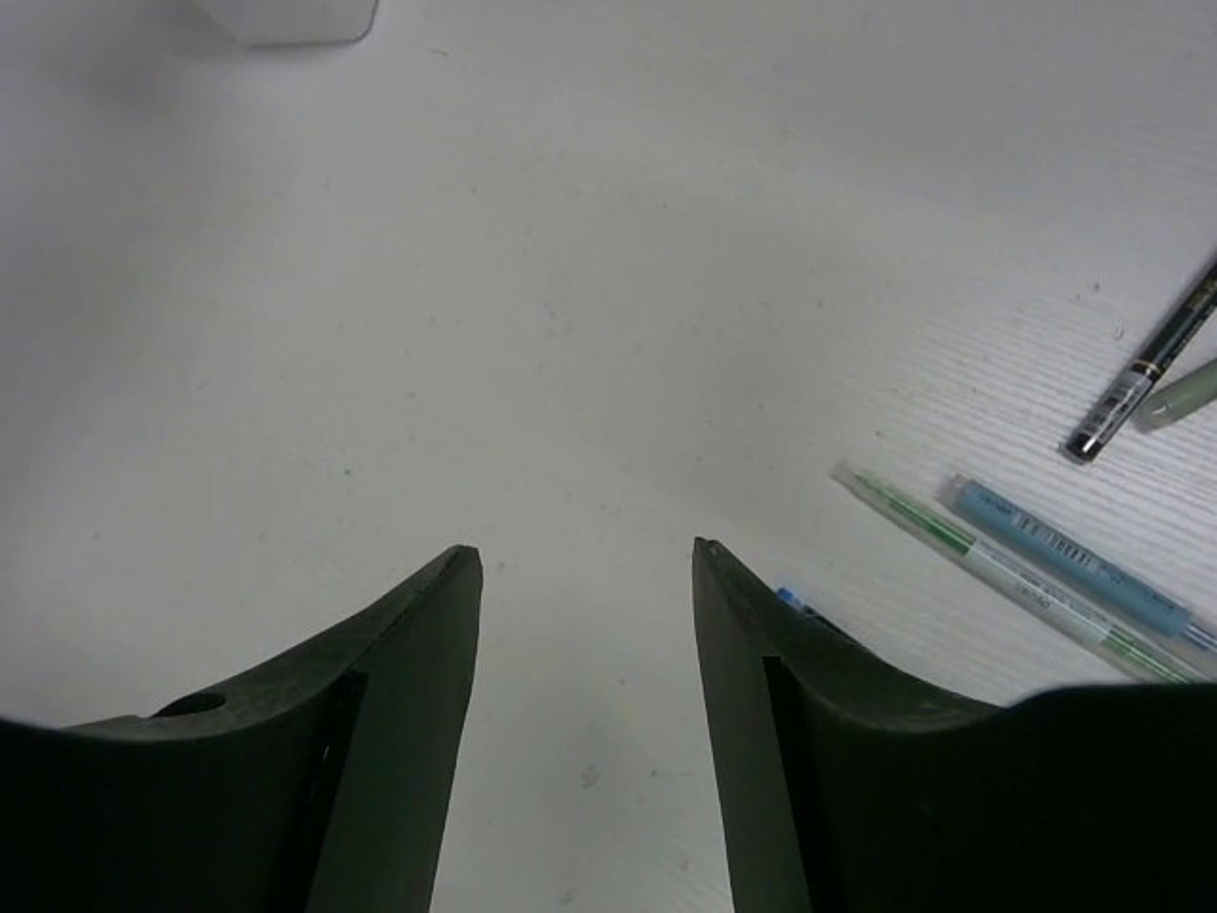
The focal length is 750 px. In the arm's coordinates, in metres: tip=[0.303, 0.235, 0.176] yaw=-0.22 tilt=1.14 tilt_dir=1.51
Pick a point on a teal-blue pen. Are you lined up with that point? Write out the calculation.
Teal-blue pen: at (1105, 581)
Spot straight below the gripper: (728, 598)
Gap right in the picture ≈ 0.124 m
Gap up in the picture ≈ 0.000 m
Picture right, in the arm's axes = (cos(yaw), sin(yaw)) = (cos(-0.22), sin(-0.22)) = (0.976, -0.218)
Picture up, in the arm's axes = (-sin(yaw), cos(yaw)) = (0.218, 0.976)
Move = gap right × picture right + gap up × picture up = 0.124 × (0.976, -0.218) + 0.000 × (0.218, 0.976) = (0.121, -0.027) m
New position = tip + move = (0.303, 0.235) + (0.121, -0.027) = (0.424, 0.208) m
Length of the move = √(0.121² + (-0.027)²) = 0.124 m
Lined up (within 0.02 m)? 0.124 ≥ 0.02, so no
